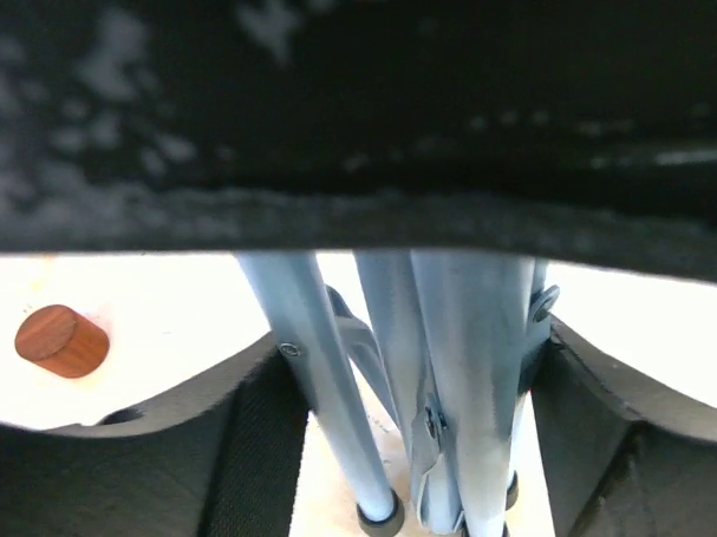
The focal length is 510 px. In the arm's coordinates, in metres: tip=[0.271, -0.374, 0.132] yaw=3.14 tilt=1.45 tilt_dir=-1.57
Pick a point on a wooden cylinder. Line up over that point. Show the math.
Wooden cylinder: at (62, 341)
Where the gripper would land: (433, 425)
Error right in the image ~ -0.175 m
Error up in the image ~ 0.031 m
Image right, in the arm's axes = (cos(yaw), sin(yaw)) = (cos(3.14), sin(3.14)) = (-1.000, 0.002)
Image up, in the arm's axes = (-sin(yaw), cos(yaw)) = (-0.002, -1.000)
Move = error right * image right + error up * image up = -0.175 * (-1.000, 0.002) + 0.031 * (-0.002, -1.000) = (0.175, -0.031) m
Goal = tip + move = (0.271, -0.374) + (0.175, -0.031) = (0.446, -0.405) m
Length of the move = sqrt(0.175**2 + (-0.031)**2) = 0.178 m
Lined up already (within 0.02 m)? 0.178 >= 0.02, so no
